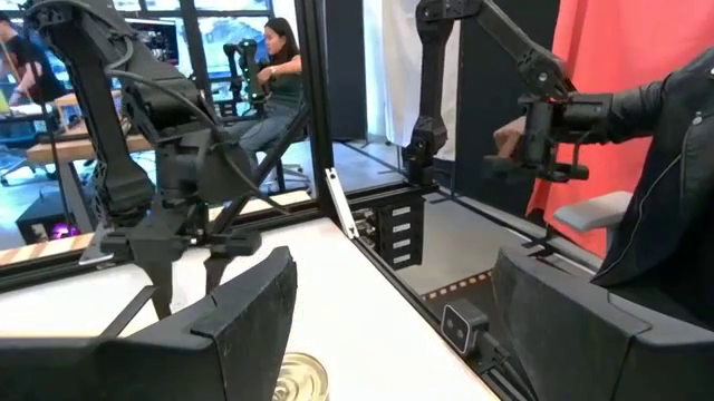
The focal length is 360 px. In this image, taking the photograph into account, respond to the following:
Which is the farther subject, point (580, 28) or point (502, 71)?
point (502, 71)

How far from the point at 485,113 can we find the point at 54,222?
8.387ft

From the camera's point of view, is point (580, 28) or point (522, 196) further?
point (522, 196)

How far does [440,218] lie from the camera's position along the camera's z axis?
259.9cm

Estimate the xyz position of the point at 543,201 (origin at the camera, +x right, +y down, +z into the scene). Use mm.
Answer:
(1103, -19, 2163)

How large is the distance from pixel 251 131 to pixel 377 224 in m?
1.66

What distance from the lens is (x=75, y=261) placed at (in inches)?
24.76

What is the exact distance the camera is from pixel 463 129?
2670mm

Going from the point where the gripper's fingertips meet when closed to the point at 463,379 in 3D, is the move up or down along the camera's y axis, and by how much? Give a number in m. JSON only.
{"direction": "down", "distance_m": 0.169}

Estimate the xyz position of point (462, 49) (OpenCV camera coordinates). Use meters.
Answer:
(0.706, -1.072, 2.489)

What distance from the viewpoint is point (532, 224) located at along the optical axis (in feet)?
7.56

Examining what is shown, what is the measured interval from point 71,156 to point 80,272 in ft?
4.14

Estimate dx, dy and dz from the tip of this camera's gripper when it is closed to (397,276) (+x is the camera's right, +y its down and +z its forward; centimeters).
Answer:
(4.8, 9.4, 45.5)

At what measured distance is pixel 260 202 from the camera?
2.679 ft

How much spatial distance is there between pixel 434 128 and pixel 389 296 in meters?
0.41

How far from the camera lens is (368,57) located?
3.65 metres

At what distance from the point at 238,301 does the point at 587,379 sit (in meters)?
0.07

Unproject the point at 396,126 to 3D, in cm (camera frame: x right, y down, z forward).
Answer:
(33.3, -71.7, 332.8)

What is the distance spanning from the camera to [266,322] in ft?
0.26

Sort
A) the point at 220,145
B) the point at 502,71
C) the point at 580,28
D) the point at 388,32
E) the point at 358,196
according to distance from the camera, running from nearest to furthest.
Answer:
the point at 220,145
the point at 358,196
the point at 580,28
the point at 502,71
the point at 388,32

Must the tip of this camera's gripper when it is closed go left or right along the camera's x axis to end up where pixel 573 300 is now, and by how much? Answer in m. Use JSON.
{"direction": "right", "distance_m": 0.032}

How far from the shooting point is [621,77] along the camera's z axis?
63.09 inches

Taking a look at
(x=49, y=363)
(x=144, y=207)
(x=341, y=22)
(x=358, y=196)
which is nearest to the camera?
(x=49, y=363)

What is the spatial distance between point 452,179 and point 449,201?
7.14 inches

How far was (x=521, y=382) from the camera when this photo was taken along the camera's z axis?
0.37 metres

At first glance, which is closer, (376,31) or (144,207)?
(144,207)

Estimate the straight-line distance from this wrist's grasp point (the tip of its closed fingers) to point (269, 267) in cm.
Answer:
3.8
